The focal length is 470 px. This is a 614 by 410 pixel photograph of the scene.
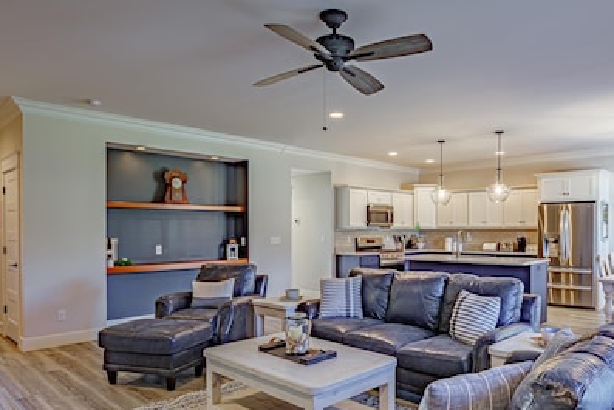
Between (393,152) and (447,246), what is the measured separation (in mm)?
2556

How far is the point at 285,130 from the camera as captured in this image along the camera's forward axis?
6.66 m

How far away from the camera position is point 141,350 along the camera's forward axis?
3972mm

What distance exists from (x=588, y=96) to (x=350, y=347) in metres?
3.59

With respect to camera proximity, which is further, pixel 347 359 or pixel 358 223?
pixel 358 223

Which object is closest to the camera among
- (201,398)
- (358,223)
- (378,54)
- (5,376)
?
(378,54)

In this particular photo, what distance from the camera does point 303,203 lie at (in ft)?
30.8

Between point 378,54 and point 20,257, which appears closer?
point 378,54

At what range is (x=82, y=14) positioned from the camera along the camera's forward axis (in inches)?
131

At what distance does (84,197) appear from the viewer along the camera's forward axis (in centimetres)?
580

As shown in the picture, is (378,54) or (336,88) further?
(336,88)

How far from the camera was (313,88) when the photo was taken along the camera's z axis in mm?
4744

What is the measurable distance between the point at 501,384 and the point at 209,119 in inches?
205

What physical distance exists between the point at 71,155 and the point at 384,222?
5.37 metres

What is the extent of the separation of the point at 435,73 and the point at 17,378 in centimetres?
459

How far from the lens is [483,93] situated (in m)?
4.71

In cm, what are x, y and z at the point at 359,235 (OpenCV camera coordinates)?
(105, 62, 921)

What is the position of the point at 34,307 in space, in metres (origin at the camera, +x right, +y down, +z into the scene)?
(-2.95, 1.14, 5.38)

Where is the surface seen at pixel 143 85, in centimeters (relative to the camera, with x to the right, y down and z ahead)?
(-153, -110, 480)

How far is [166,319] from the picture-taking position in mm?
4467

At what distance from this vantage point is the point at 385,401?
294cm

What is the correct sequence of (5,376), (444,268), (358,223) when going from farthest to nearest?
1. (358,223)
2. (444,268)
3. (5,376)

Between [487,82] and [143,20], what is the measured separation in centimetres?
293
